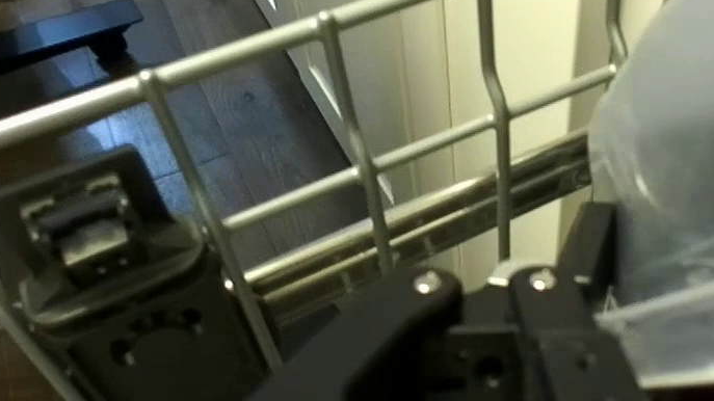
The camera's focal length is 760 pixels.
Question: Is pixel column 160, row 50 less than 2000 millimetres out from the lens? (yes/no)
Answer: yes

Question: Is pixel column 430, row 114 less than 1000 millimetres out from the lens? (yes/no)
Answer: yes

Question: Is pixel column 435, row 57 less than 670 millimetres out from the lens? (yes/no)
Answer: yes

